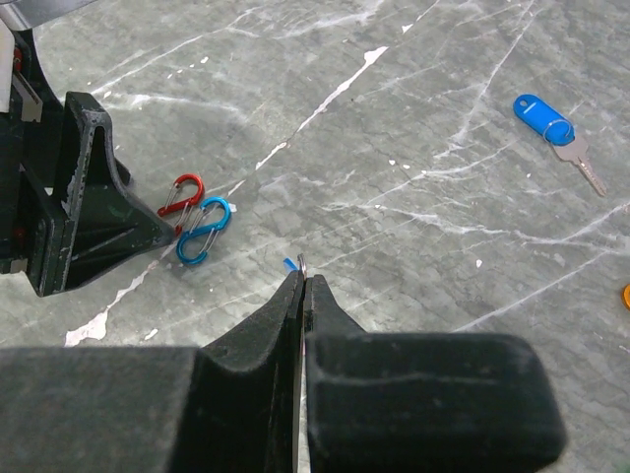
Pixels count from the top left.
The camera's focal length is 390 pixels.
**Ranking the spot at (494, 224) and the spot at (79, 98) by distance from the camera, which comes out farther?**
The spot at (494, 224).

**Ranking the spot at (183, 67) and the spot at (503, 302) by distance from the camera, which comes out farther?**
The spot at (183, 67).

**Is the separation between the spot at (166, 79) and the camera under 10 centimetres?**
No.

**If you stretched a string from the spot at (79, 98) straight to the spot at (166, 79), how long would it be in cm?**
17.2 centimetres.

